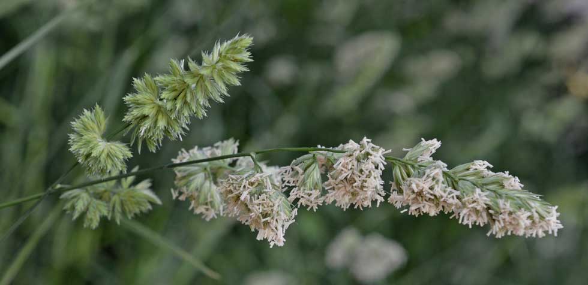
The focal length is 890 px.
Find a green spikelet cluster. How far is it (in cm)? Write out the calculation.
Position in the image: (184, 92)
Edge pixels: (132, 133), (252, 42)
Apparent span = sqrt((252 - 132)^2 + (133 - 42)^2) = 151 px
Actual span: about 2.4 cm
Distance = focal length * actual span / apparent span = 890 * 2.4 / 151 = 14.1 cm
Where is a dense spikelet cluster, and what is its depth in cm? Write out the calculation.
Position in the image: (357, 188)
Edge pixels: (177, 179), (555, 206)
Apparent span = sqrt((555 - 177)^2 + (206 - 179)^2) = 379 px
Actual span: about 6.2 cm
Distance = focal length * actual span / apparent span = 890 * 6.2 / 379 = 14.6 cm
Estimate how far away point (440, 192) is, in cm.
14.0
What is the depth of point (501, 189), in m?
0.143
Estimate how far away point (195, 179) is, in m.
0.159
